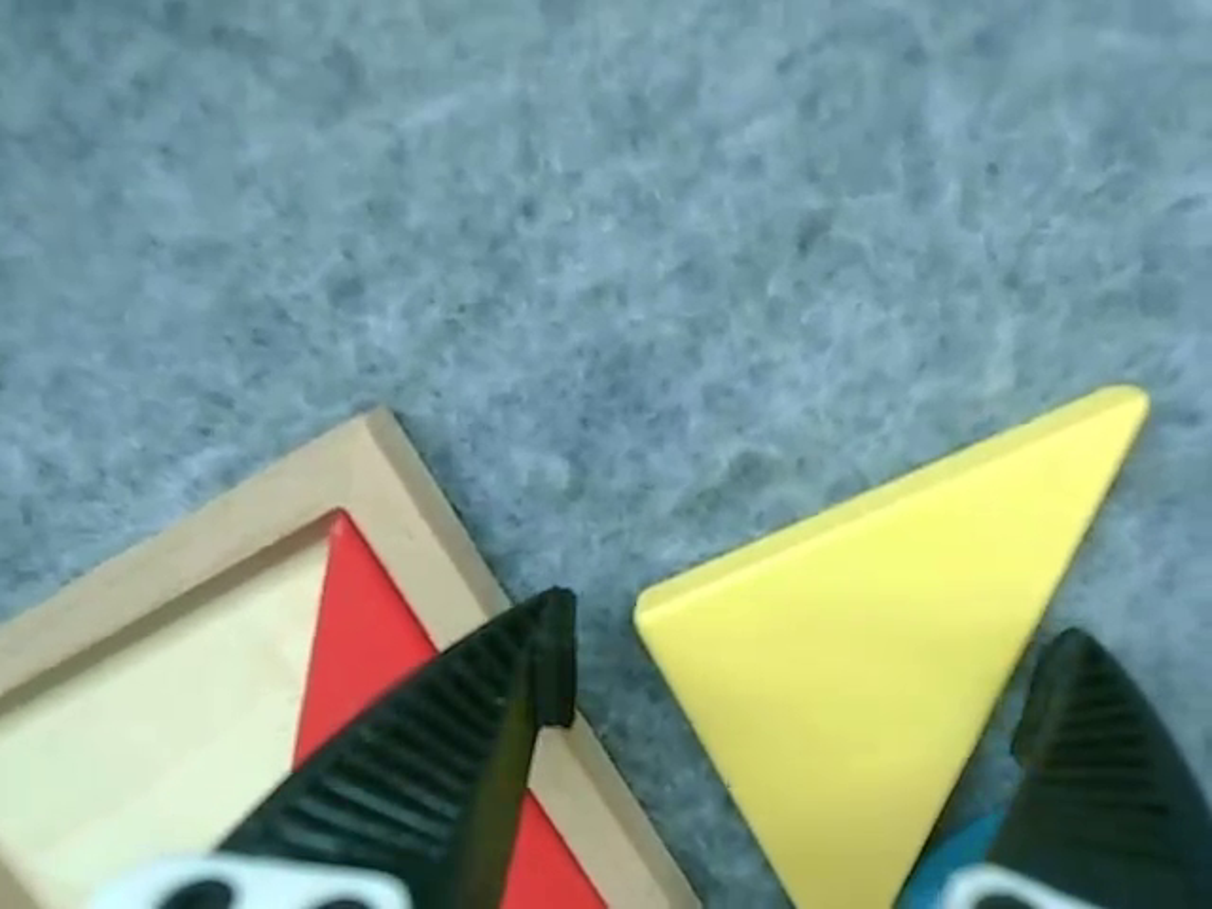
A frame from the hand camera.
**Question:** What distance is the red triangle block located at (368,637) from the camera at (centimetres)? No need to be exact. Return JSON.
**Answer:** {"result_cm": 12}

